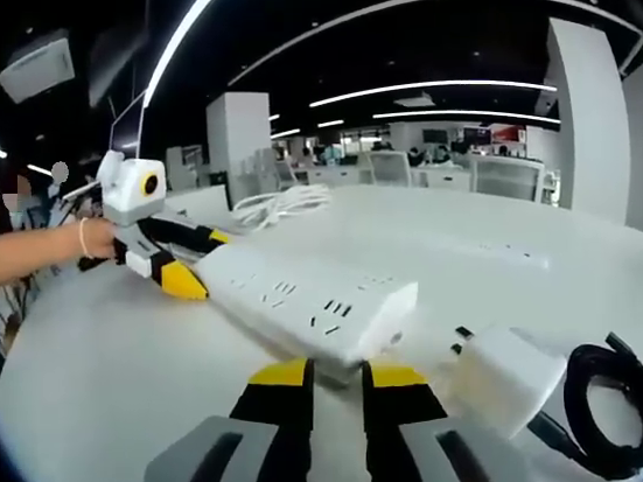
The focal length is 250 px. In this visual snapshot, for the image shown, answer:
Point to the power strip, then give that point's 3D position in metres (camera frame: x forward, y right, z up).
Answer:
[305, 302], at (0.155, -0.011, -0.040)

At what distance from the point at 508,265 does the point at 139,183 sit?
17.21 inches

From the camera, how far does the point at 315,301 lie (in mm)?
154

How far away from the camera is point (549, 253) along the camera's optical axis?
0.237 metres

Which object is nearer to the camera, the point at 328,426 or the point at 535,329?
the point at 328,426

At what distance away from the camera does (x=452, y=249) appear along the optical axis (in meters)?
0.289

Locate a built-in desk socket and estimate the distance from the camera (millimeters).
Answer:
(508, 253), 255 millimeters

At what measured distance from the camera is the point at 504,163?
3.628 ft

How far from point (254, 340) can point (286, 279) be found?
0.051 metres

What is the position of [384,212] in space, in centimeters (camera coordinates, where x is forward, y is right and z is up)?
(50.5, 13.2, 6.0)

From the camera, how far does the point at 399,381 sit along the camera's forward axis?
80 mm

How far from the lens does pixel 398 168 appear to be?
2.475 meters

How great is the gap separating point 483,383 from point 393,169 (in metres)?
2.679

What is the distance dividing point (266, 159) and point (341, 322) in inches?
178.28

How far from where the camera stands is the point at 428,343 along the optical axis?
0.142 m

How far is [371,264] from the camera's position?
10.62 inches

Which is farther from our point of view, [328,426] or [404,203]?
[404,203]

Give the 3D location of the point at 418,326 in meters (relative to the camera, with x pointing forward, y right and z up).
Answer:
(0.161, 0.069, -0.061)

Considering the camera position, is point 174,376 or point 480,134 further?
point 480,134

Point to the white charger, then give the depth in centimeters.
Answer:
(508,378), 6.5 centimeters
